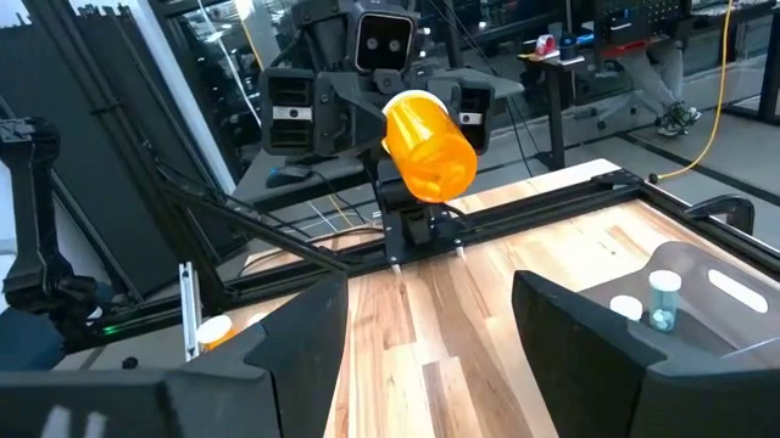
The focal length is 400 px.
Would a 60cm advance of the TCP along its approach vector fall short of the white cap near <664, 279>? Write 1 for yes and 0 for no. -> 0
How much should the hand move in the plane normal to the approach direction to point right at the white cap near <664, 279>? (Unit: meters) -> 0.257m right, 0.142m down
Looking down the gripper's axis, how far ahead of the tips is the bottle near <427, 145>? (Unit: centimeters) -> about 9.4cm
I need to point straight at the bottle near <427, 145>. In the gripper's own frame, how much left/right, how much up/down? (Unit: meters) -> 0.002m right, 0.022m up
